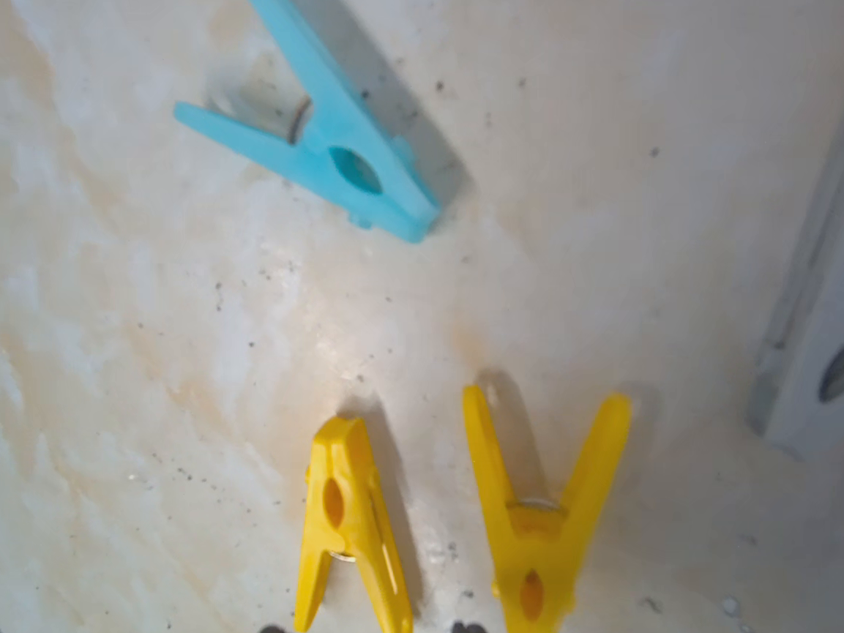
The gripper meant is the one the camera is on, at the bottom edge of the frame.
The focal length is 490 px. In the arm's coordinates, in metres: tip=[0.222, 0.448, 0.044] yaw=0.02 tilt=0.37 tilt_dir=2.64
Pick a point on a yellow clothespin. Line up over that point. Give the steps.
Yellow clothespin: pixel (538, 539)
Going straight down, the gripper lands at: (412, 544)
Gap right in the image ≈ 0.028 m
Gap up in the image ≈ 0.013 m
Image right, in the arm's axes = (cos(yaw), sin(yaw)) = (cos(0.02), sin(0.02)) = (1.000, 0.020)
Image up, in the arm's axes = (-sin(yaw), cos(yaw)) = (-0.020, 1.000)
Move = gap right × image right + gap up × image up = 0.028 × (1.000, 0.020) + 0.013 × (-0.020, 1.000) = (0.028, 0.014) m
Target = tip + move = (0.222, 0.448) + (0.028, 0.014) = (0.250, 0.462) m
Length of the move = √(0.028² + 0.014²) = 0.031 m
Lined up already (within 0.02 m)? 0.031 ≥ 0.02, so no
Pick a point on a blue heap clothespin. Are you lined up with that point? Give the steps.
Blue heap clothespin: pixel (342, 161)
Going straight down, the gripper lands at: (412, 544)
Gap right in the image ≈ -0.013 m
Gap up in the image ≈ 0.081 m
Image right, in the arm's axes = (cos(yaw), sin(yaw)) = (cos(0.02), sin(0.02)) = (1.000, 0.020)
Image up, in the arm's axes = (-sin(yaw), cos(yaw)) = (-0.020, 1.000)
Move = gap right × image right + gap up × image up = -0.013 × (1.000, 0.020) + 0.081 × (-0.020, 1.000) = (-0.015, 0.081) m
Target = tip + move = (0.222, 0.448) + (-0.015, 0.081) = (0.207, 0.529) m
Length of the move = √((-0.015)² + 0.081²) = 0.082 m
Lined up (within 0.02 m)? 0.082 ≥ 0.02, so no
